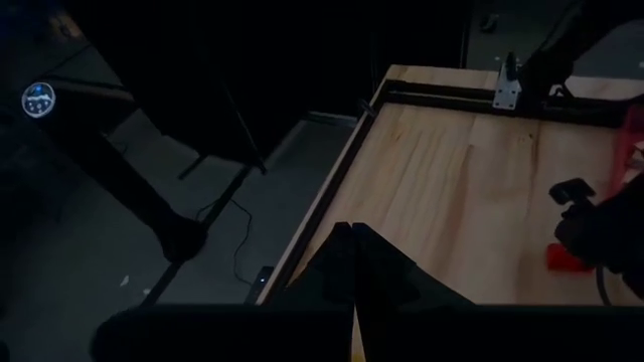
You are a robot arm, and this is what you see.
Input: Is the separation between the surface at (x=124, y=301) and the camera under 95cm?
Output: Nope
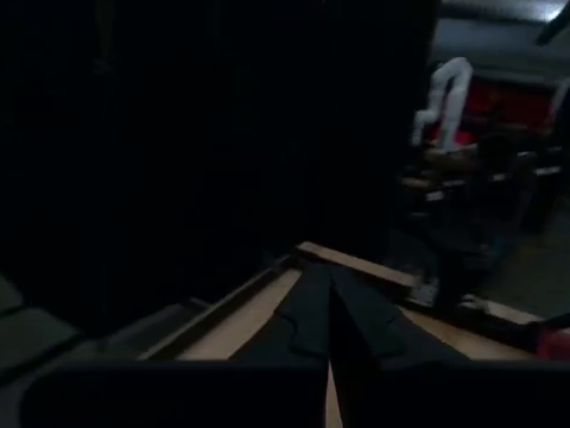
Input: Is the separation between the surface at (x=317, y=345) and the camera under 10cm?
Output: Yep
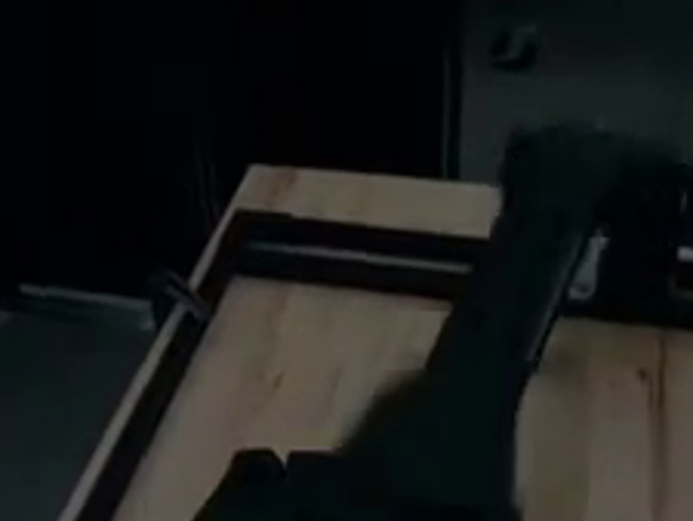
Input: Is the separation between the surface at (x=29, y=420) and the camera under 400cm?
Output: Yep
